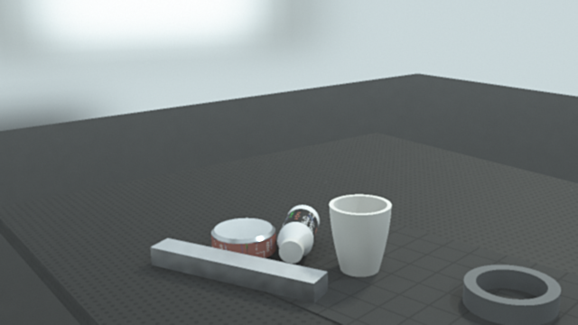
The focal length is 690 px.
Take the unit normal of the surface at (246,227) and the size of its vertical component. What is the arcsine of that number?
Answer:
90°.
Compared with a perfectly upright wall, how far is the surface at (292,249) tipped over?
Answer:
0°.
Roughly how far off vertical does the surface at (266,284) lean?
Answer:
0°.
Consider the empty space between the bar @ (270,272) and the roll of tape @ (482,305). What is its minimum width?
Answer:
15.3 cm.
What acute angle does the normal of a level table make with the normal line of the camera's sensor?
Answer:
75°.
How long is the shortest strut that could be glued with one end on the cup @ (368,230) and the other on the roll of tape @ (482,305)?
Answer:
10.3 cm.
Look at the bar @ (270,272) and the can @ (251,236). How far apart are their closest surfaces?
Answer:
1.4 cm.
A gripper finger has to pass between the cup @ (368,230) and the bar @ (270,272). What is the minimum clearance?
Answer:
4.4 cm.
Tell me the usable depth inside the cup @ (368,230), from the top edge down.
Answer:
8.0 cm.
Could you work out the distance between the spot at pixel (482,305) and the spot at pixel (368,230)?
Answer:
15.5 cm.
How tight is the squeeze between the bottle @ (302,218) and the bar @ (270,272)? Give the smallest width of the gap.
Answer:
2.9 cm.
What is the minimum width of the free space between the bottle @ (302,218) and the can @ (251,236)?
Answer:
0.6 cm.
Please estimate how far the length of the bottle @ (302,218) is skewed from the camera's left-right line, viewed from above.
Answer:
81°.
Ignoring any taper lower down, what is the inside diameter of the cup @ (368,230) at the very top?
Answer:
6.6 cm.
